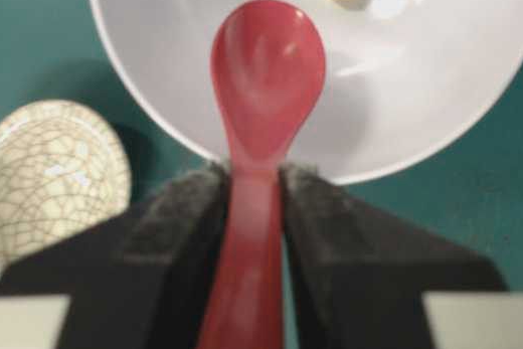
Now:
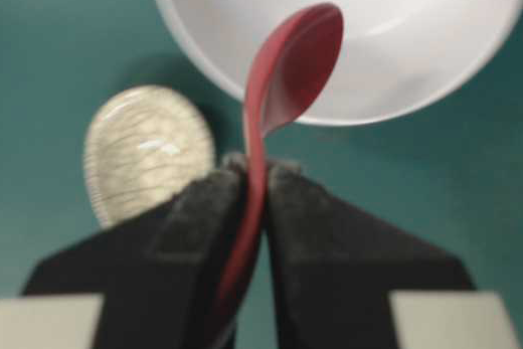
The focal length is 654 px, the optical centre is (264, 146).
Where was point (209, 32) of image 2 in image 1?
[144, 51]
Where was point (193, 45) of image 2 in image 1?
[121, 66]
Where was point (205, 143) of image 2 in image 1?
[123, 176]
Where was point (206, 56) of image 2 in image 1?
[136, 82]
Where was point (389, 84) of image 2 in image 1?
[349, 142]
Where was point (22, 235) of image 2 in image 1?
out of view
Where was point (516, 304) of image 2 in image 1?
out of view
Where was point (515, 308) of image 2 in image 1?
out of view
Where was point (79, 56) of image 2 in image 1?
out of view
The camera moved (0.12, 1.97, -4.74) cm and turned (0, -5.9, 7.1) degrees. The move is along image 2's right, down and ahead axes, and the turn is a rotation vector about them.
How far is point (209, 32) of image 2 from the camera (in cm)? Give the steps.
In image 1: (144, 51)
Lens distortion: small
With the camera's turn undone = (144, 51) rotated by (0, 5.9, -7.1) degrees = (202, 64)
Disparity in y = 64 − 32 = 32 px
Pixels from centre = 64 − 146 = -82 px
Depth = (focal length × move down − pixels from centre × move ahead) / disparity = (654 × 1.97 − (-82) × (-4.74)) / 32 = (1288.38 − 388.68) / 32 = 899.7 / 32 = 28.1 cm
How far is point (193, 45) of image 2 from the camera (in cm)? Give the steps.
In image 1: (121, 66)
Lens distortion: small
With the camera's turn undone = (121, 66) rotated by (0, 5.9, -7.1) degrees = (182, 81)
Disparity in y = 81 − 45 = 36 px
Pixels from centre = 81 − 146 = -65 px
Depth = (focal length × move down − pixels from centre × move ahead) / disparity = (654 × 1.97 − (-65) × (-4.74)) / 36 = (1288.38 − 308.1) / 36 = 980.28 / 36 = 27.2 cm
